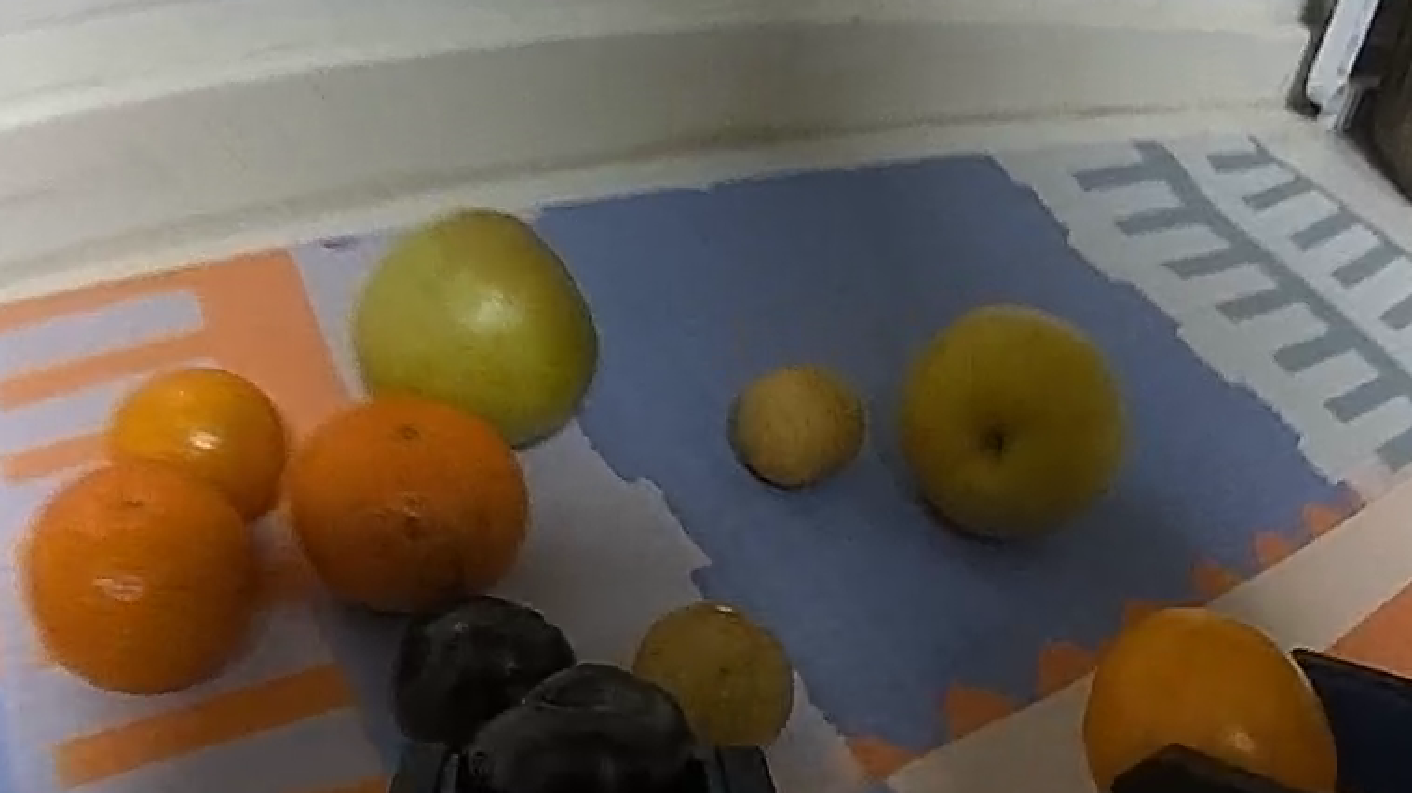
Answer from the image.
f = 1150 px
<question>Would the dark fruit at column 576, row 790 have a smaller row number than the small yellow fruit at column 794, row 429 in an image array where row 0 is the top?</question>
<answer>no</answer>
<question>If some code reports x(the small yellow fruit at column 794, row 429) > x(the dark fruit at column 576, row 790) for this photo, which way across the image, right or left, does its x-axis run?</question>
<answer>right</answer>
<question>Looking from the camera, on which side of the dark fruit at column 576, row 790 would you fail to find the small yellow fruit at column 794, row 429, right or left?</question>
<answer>left</answer>
